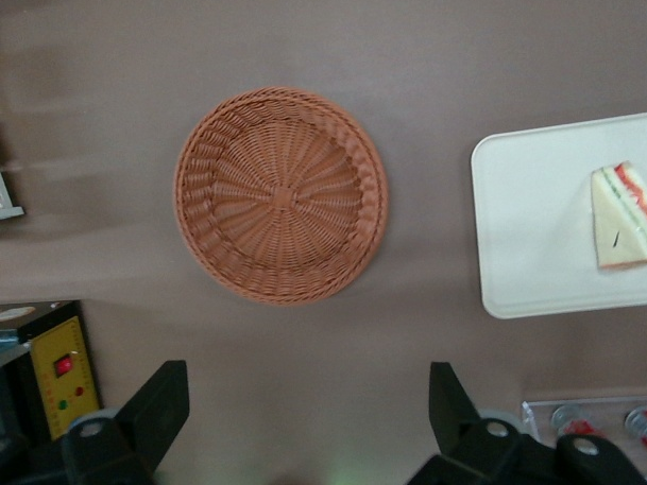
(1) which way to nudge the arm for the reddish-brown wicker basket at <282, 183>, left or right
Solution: left
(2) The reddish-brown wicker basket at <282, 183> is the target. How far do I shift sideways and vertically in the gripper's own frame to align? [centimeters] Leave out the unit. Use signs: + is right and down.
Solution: [-7.2, -5.6]
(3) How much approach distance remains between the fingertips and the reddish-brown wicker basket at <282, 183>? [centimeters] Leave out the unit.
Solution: 43.8
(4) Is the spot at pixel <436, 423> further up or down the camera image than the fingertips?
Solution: down
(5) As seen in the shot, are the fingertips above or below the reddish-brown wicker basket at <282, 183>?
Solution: below
